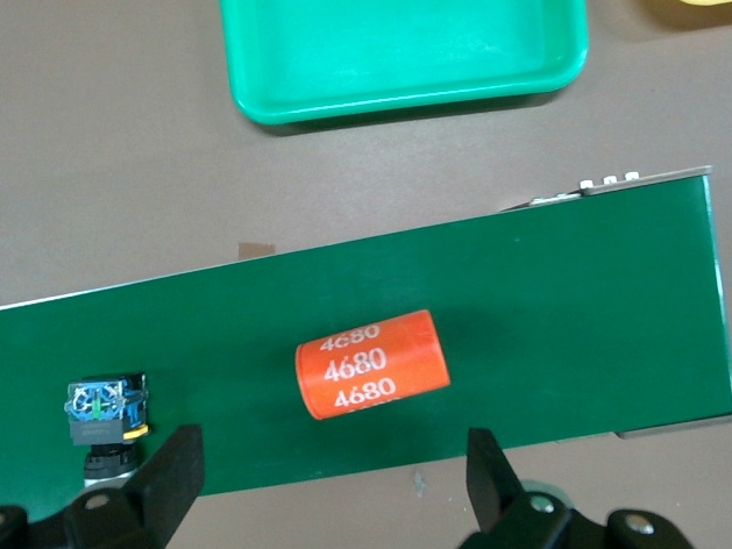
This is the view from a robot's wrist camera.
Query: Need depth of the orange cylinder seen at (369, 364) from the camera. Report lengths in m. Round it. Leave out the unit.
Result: 0.20
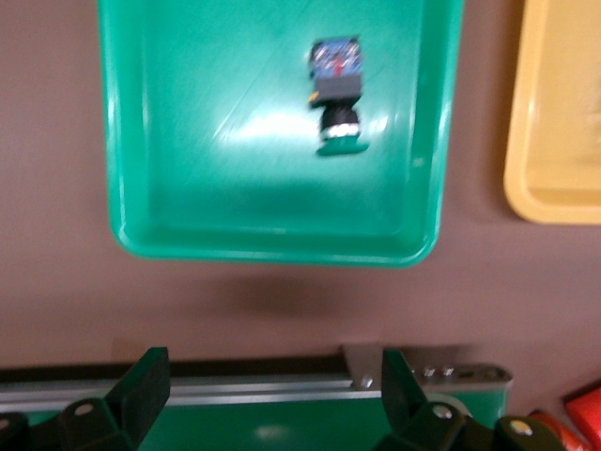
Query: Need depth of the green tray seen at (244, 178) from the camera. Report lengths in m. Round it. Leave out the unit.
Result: 0.29
